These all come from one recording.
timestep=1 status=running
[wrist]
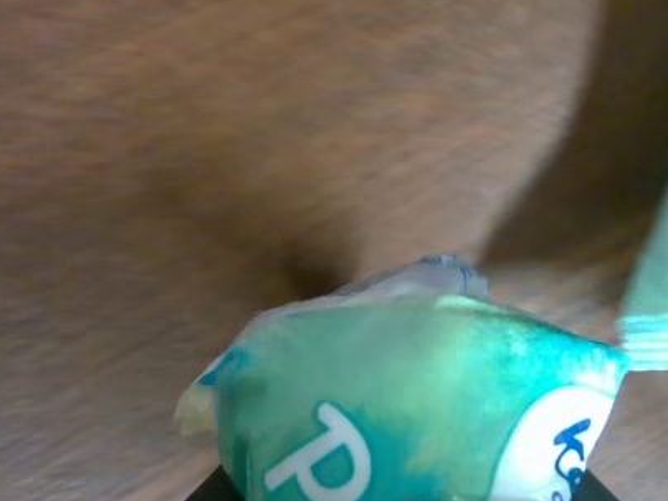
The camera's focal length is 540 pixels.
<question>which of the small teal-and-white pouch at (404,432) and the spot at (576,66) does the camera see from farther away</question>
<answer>The spot at (576,66)</answer>
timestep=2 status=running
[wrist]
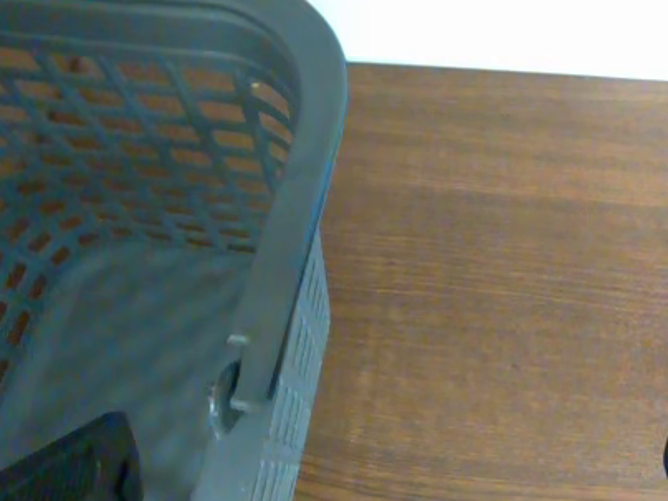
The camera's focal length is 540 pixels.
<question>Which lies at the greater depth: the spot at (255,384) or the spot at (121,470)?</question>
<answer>The spot at (255,384)</answer>
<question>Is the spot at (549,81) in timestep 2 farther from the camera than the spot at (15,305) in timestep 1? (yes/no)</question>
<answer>Yes</answer>
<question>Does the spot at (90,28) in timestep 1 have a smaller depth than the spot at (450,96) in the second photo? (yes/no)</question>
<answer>Yes</answer>
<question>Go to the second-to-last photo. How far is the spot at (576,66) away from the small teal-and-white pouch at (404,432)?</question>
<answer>9.4 cm</answer>
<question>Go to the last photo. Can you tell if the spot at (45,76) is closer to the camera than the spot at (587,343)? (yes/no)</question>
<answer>Yes</answer>
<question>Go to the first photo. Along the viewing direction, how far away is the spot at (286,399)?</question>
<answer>6.5 cm</answer>
